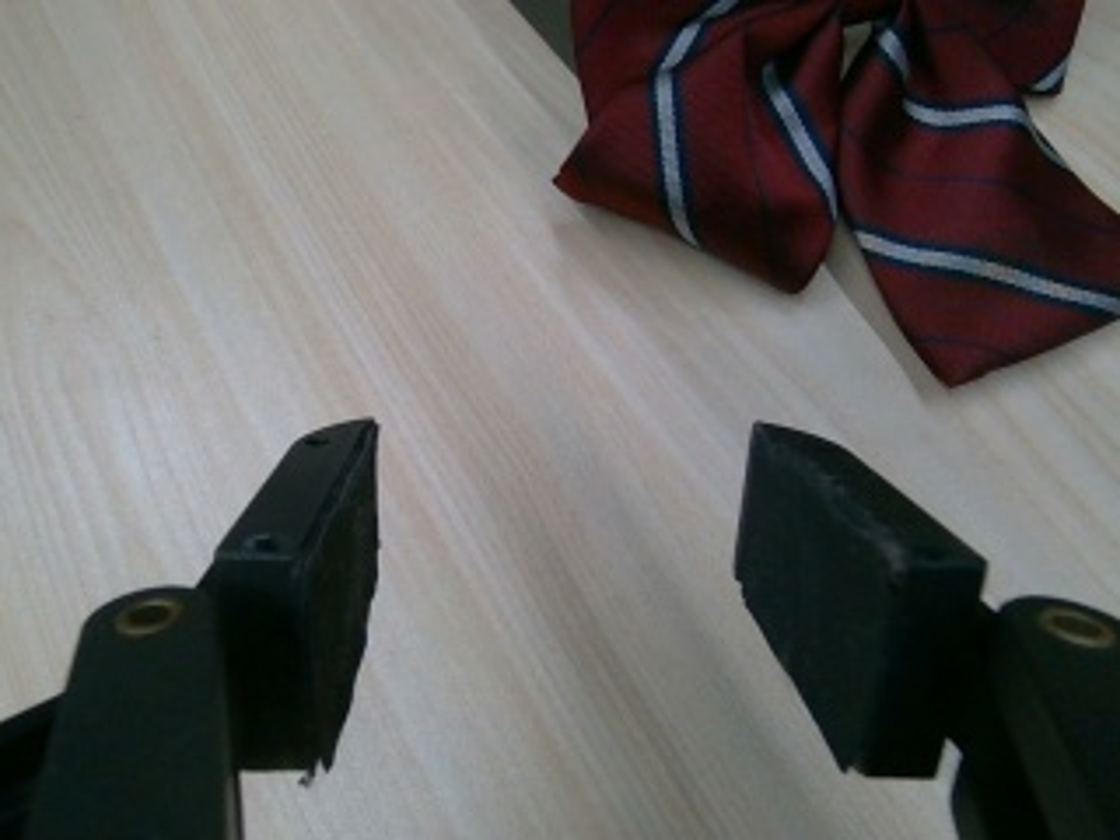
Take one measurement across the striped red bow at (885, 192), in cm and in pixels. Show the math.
True size ≈ 12.2 cm
Opposite edges: (565, 192), (1086, 192)
Apparent size = 1086 − 565 = 521 px
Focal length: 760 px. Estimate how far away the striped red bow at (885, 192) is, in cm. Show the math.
Depth = focal length × true size ÷ apparent size = 760 × 12.2 ÷ 521 = 17.8 cm
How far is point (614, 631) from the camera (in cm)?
16.7
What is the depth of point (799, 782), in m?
0.15
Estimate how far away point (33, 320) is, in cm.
20.9
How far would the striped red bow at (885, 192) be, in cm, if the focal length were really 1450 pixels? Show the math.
Depth = focal length × true size ÷ apparent size = 1450 × 12.2 ÷ 521 = 34.0 cm
